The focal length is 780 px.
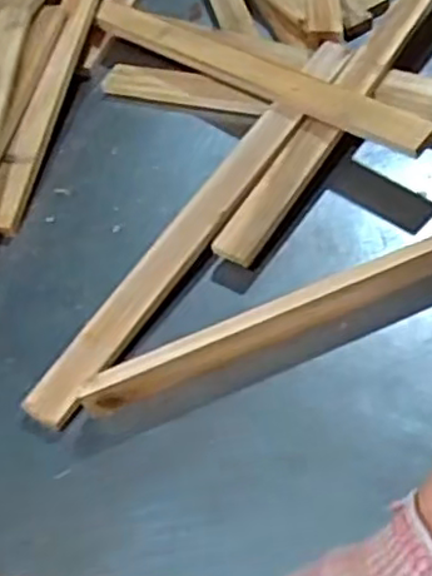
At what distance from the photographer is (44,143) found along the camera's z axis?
0.877 m

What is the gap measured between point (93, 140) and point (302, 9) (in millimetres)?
288

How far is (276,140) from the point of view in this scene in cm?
77.7

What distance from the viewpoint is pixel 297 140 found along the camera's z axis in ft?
2.524

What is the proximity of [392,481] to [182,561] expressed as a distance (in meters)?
0.162

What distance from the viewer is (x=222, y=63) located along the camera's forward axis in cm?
84.2

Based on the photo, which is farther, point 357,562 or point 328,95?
point 328,95

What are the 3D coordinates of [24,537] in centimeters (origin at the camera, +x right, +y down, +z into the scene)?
(-13.8, 18.0, 63.8)

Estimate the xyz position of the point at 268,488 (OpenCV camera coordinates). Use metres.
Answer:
(0.041, 0.148, 0.621)

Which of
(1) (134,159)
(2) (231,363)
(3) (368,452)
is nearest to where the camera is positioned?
(3) (368,452)

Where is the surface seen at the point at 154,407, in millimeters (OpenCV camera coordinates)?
(-49, 96, 686)

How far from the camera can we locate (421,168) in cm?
76.2

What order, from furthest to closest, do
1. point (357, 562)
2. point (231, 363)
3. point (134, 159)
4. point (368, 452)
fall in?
point (134, 159)
point (231, 363)
point (368, 452)
point (357, 562)

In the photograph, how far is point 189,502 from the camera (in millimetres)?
629

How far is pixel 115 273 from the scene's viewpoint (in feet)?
2.546

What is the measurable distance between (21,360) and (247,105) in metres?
0.341

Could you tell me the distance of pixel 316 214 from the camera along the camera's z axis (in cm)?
75.7

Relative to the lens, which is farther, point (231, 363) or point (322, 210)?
point (322, 210)

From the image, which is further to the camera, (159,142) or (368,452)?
(159,142)

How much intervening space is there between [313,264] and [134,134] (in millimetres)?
287

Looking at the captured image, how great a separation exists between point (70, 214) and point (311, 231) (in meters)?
0.253

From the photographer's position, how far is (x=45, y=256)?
80.5 cm

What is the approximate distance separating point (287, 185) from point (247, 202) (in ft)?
0.151
